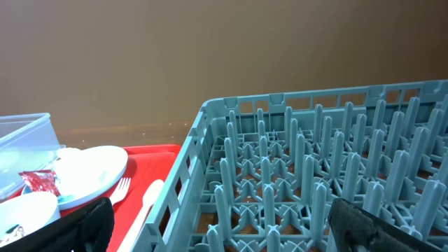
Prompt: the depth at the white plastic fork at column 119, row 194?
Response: I'd say 382 mm.

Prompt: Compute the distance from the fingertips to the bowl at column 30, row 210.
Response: Close to 393 mm.

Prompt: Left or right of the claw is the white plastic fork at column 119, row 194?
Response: I'd say left.

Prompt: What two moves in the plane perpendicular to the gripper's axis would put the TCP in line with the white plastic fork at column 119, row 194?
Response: You'd move 175 mm to the left and 195 mm down.

